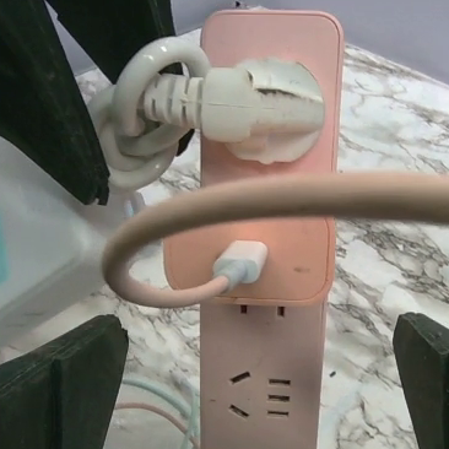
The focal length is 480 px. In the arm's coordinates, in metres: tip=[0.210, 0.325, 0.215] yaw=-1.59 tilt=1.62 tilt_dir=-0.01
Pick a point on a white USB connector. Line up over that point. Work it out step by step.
White USB connector: pixel (242, 261)
Where the gripper would land: (258, 359)
Error right in the picture ≈ -0.006 m
Error up in the picture ≈ 0.005 m
Picture right, in the arm's axes = (cos(yaw), sin(yaw)) = (cos(-1.59), sin(-1.59)) = (-0.019, -1.000)
Picture up, in the arm's axes = (-sin(yaw), cos(yaw)) = (1.000, -0.019)
Move = error right × picture right + error up × picture up = -0.006 × (-0.019, -1.000) + 0.005 × (1.000, -0.019) = (0.005, 0.006) m
New position = tip + move = (0.210, 0.325) + (0.005, 0.006) = (0.215, 0.331) m
Length of the move = √(0.005² + 0.006²) = 0.008 m
Lined up before moving (within 0.02 m)? 0.008 < 0.02, so yes
